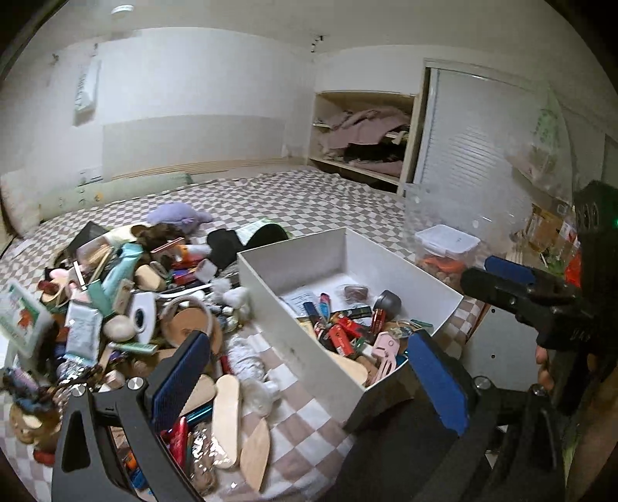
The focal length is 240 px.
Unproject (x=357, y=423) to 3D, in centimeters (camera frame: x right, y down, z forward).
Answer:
(6.9, 21.8, 27.0)

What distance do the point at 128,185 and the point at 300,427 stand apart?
1.244 m

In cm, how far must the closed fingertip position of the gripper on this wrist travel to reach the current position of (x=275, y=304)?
18.3

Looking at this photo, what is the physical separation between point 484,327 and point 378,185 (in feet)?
3.986

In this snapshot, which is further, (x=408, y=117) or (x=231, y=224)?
(x=408, y=117)

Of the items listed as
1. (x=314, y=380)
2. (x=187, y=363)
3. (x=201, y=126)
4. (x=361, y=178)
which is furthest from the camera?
(x=361, y=178)

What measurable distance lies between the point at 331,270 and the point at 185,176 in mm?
1015

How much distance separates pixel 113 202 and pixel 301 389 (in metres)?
1.163

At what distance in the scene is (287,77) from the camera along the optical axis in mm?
1196

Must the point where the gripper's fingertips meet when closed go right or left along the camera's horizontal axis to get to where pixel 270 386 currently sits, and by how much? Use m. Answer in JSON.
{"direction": "left", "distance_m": 0.046}

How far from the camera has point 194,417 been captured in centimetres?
22.9

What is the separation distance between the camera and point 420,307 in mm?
410

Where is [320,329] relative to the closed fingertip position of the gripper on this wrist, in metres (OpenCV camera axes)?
(0.021, 0.067, 0.231)

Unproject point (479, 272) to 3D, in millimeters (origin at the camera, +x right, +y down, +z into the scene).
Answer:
(105, 4, 118)

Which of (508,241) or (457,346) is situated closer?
(457,346)

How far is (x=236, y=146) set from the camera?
1285 mm

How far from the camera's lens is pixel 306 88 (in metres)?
1.328

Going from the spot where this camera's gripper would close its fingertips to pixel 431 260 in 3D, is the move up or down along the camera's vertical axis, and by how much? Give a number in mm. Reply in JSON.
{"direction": "up", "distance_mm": 45}

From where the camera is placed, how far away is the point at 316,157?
161.9 centimetres

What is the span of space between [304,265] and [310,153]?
4.646 ft

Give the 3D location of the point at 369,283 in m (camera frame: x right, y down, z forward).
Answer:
(0.138, 0.041, 0.514)

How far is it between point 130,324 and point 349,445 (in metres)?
0.355

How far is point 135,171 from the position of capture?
959 millimetres

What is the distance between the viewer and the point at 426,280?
0.387 meters

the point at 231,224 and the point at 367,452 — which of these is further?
the point at 231,224

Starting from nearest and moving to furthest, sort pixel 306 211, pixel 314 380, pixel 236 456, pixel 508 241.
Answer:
1. pixel 236 456
2. pixel 314 380
3. pixel 508 241
4. pixel 306 211

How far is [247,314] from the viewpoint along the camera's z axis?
0.428 m
